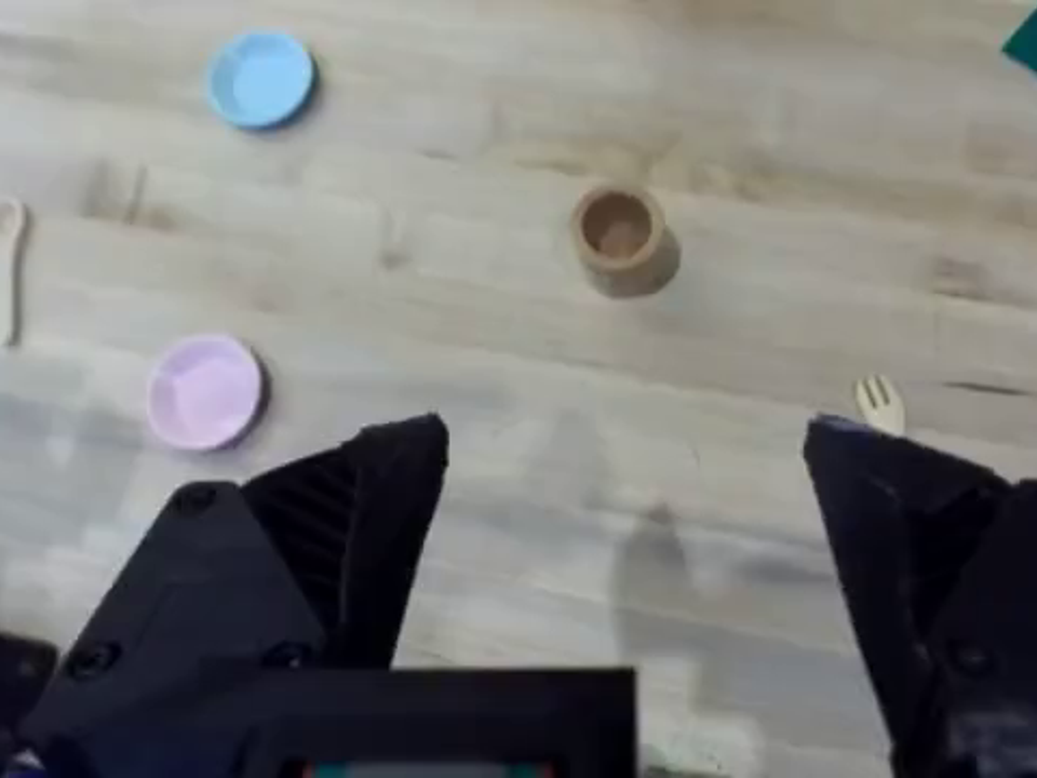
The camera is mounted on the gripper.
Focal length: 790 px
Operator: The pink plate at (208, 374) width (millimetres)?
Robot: 79 mm
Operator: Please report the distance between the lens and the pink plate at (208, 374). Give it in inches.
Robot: 21.2 in
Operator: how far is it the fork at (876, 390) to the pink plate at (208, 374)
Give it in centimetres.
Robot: 44.7 cm
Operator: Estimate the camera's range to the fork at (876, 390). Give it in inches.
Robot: 20.1 in
